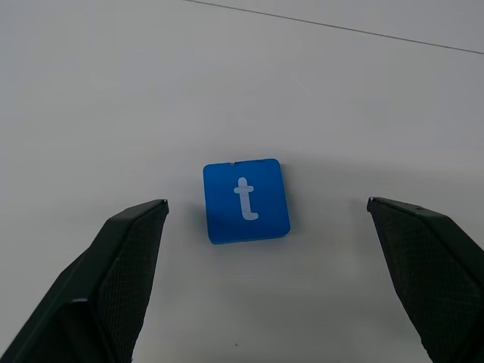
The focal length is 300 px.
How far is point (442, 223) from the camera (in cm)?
7.2
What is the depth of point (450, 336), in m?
0.063
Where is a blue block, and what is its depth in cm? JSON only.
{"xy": [246, 206], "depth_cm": 11.4}
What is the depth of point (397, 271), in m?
0.084
